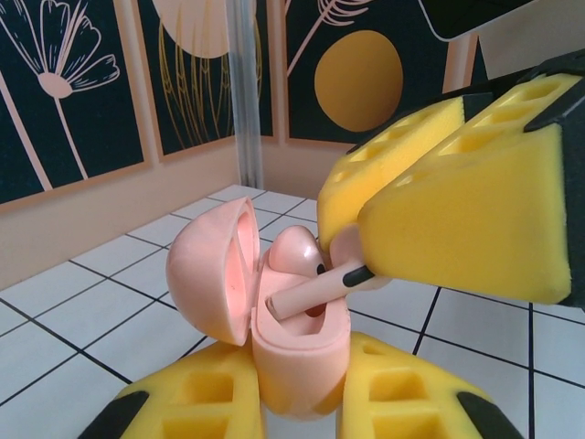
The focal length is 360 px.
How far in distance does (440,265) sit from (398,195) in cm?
1.6

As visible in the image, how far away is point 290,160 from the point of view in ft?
2.698

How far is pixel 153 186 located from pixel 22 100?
0.779 feet

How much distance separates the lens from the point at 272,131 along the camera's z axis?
818 mm

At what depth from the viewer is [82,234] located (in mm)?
559

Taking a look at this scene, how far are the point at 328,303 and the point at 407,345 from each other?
33.0 centimetres

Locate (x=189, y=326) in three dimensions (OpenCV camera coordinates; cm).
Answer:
(-11.3, 11.8, 40.5)

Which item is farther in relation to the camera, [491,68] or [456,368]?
[456,368]

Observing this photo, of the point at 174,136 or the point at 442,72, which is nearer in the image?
the point at 442,72

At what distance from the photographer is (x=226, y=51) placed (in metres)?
0.750

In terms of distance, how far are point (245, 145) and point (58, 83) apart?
40.8 cm

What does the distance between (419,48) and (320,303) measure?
0.653m

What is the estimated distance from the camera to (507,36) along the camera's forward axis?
0.410ft

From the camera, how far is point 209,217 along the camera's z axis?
0.084m

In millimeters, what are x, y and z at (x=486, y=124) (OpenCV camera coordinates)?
(44, -22, 81)

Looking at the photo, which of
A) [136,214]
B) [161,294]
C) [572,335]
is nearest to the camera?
[572,335]

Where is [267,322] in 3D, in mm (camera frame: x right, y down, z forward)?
(-5, 20, 72)

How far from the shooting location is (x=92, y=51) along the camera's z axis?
0.520m

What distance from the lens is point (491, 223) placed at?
0.067 metres

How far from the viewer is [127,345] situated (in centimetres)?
38.0

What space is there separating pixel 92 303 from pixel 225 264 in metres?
0.456

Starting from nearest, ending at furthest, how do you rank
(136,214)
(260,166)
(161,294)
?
1. (161,294)
2. (136,214)
3. (260,166)

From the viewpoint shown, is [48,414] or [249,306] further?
[48,414]
